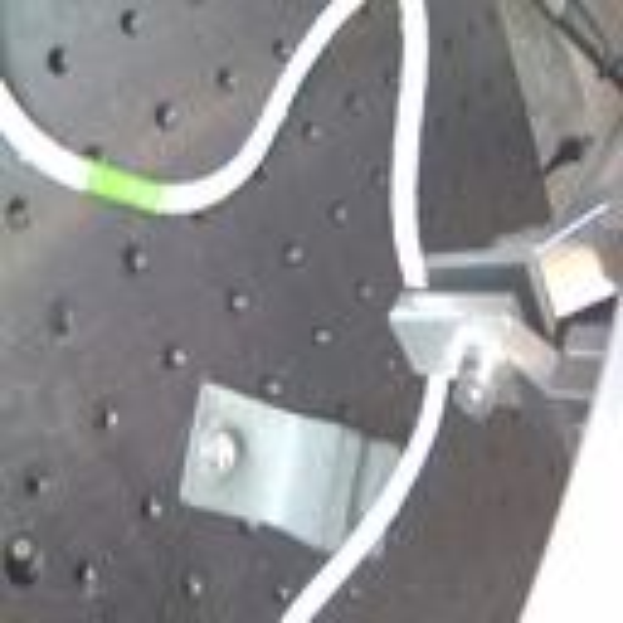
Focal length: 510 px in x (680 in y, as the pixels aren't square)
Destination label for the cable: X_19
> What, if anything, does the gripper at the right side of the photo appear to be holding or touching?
The gripper appears to be holding a white cable between its jaws.
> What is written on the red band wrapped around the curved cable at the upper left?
The band wrapped around that cable is green rather than red, and any writing on it is not legible.
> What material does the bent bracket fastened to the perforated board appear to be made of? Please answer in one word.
Metal
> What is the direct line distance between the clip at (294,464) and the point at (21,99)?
I get 11.6 centimeters.
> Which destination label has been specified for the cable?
The destination label specified for the cable is X_19.
